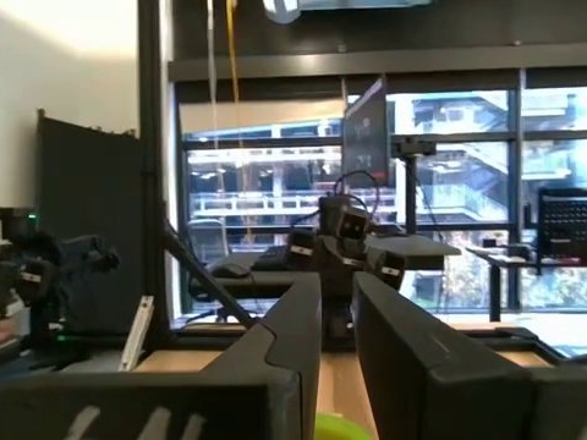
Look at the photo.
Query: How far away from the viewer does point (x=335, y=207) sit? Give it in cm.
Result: Somewhere near 63.8 centimeters.
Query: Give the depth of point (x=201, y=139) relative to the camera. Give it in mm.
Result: The camera is 3739 millimeters from point (x=201, y=139).
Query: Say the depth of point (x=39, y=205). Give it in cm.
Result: Close to 280.7 centimeters.
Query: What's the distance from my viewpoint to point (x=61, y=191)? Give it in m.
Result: I'd say 2.941 meters.
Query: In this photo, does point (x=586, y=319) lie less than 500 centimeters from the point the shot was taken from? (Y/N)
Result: Y
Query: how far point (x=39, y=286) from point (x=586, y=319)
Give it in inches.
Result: Roughly 158.8 inches in a straight line.
